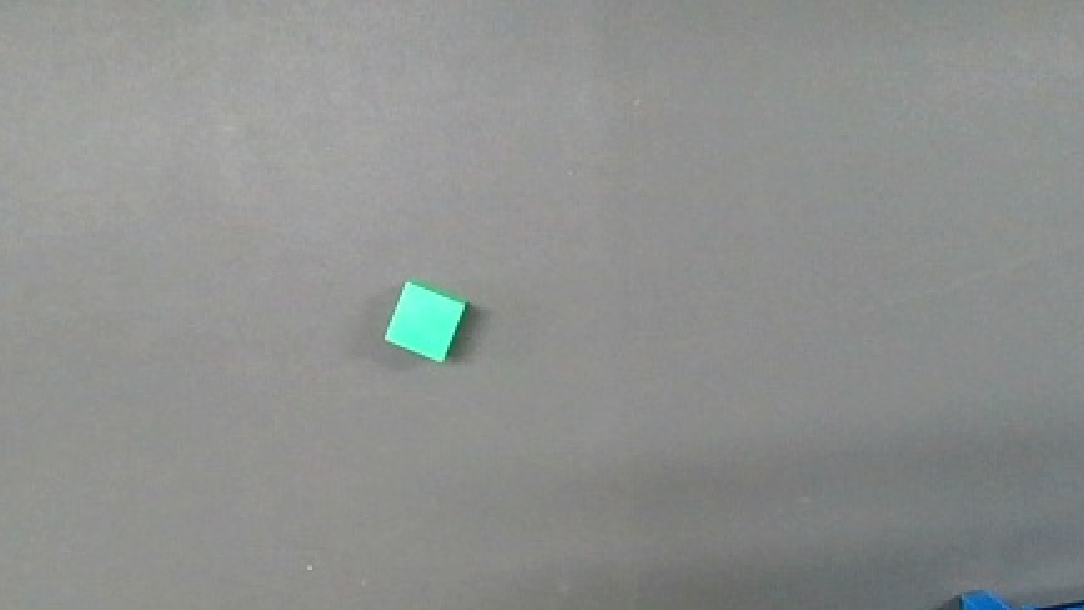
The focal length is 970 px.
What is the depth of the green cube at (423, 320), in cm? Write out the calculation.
Physical size ≈ 3.6 cm
Edges: (394, 309), (455, 333)
Size in the image = sqrt((455 - 394)^2 + (333 - 309)^2) = 66 px
Depth = focal length * physical size / size in the image = 970 * 3.6 / 66 = 52.9 cm
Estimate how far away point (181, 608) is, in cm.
61.6
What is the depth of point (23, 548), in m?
0.610
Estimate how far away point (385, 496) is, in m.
0.596
